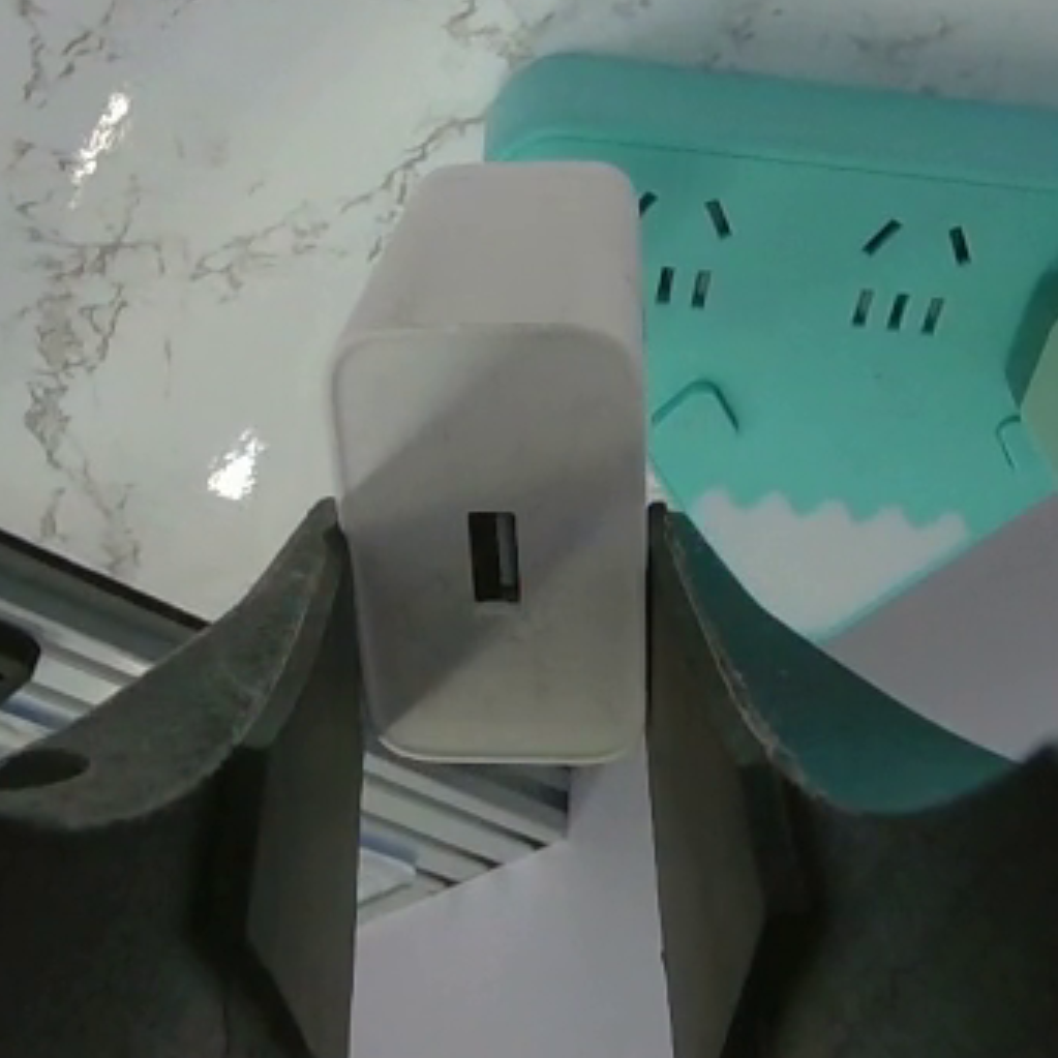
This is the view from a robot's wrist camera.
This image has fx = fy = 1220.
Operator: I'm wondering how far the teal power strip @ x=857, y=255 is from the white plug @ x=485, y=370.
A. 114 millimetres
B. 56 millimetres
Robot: A
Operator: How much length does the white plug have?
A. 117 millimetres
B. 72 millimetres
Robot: B
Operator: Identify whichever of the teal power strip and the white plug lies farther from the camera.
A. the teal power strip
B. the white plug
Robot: A
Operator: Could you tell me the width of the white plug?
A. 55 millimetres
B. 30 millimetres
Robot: B
